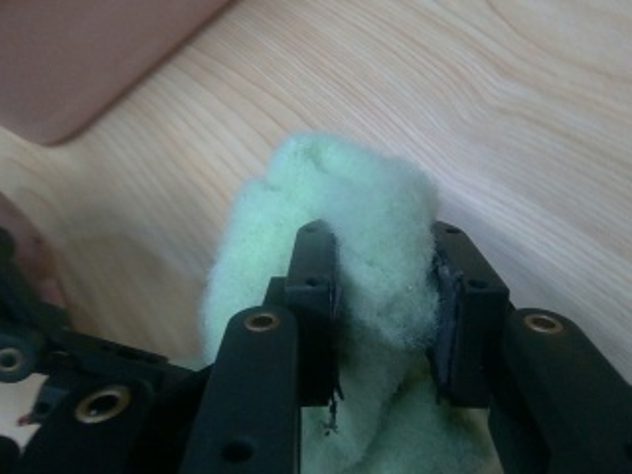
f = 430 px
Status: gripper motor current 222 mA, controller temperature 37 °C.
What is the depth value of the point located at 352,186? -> 90mm.
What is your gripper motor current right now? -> My gripper motor current is 222 mA.
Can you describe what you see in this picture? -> I see my black gripper jaws around a fuzzy, pale green piece of fabric, with part of a pinkish-brown object at the top left and a wood-grain surface beneath.
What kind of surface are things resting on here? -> They are resting on a light surface with a wood-grain pattern.
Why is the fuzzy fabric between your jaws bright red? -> It isn't red; it's pale green.
